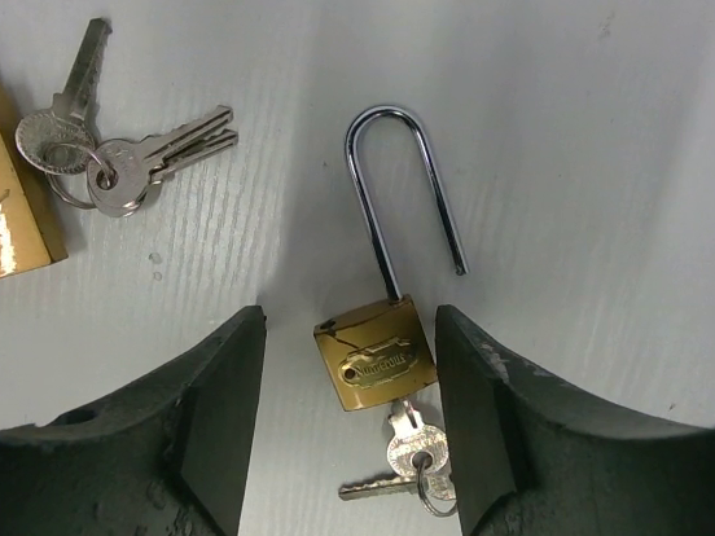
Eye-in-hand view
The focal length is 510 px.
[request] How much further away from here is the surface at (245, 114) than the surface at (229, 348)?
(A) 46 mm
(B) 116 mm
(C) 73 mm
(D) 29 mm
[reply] D
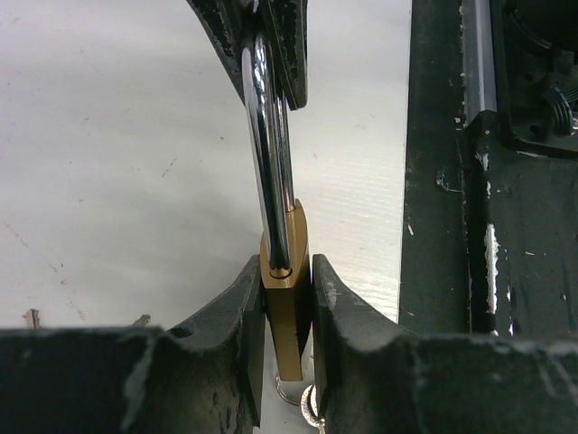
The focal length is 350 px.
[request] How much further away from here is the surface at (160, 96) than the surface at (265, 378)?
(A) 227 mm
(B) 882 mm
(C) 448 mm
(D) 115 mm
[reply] D
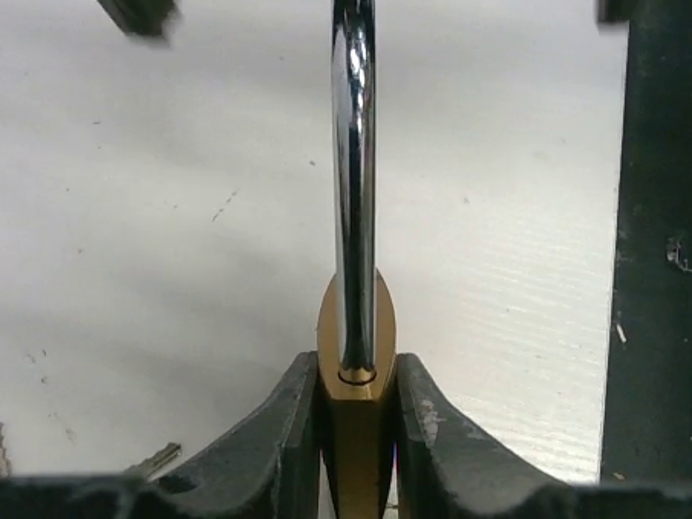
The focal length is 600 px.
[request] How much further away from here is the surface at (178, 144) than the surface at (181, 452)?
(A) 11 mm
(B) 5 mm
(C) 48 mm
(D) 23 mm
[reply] C
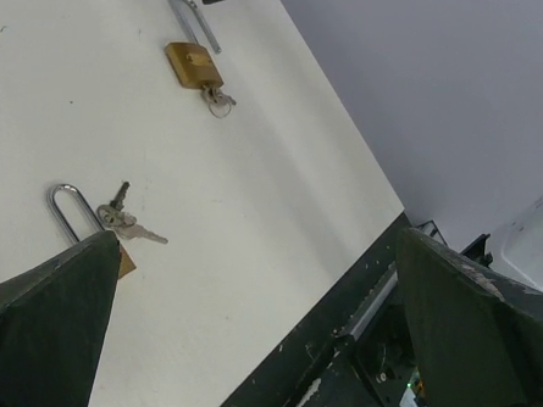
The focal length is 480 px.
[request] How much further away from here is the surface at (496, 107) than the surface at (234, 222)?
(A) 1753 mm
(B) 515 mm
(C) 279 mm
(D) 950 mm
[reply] C
